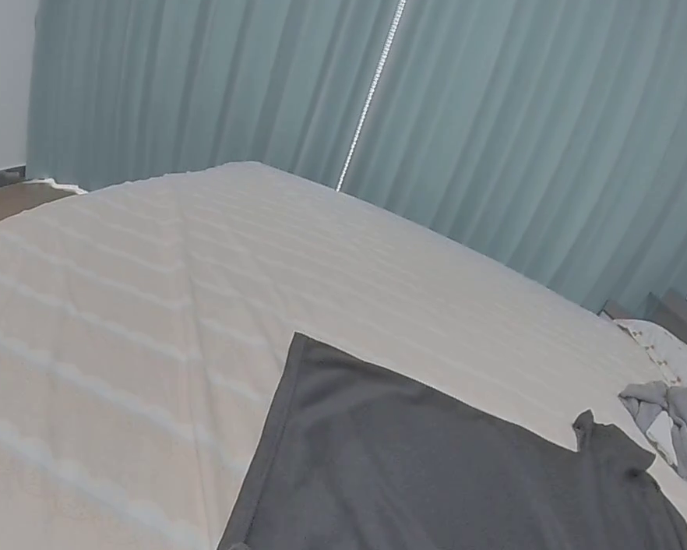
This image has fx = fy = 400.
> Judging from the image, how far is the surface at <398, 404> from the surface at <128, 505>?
28 cm
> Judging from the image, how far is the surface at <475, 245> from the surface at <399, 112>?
61 cm
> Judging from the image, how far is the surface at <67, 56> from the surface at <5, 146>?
59 cm
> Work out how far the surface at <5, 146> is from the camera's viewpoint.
173 cm
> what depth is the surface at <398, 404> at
40 cm
